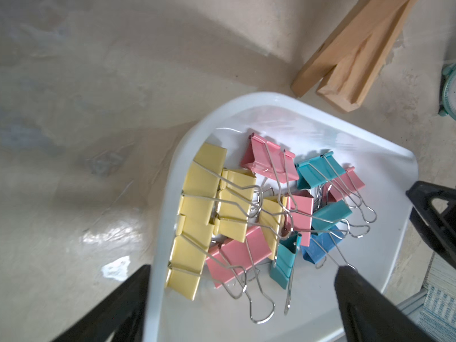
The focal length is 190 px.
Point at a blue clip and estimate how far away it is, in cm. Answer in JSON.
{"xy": [311, 178], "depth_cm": 17.3}
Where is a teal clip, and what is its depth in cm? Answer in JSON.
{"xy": [336, 211], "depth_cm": 19.0}
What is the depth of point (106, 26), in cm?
10.2
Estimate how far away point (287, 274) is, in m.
0.17
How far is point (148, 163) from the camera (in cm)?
12.6
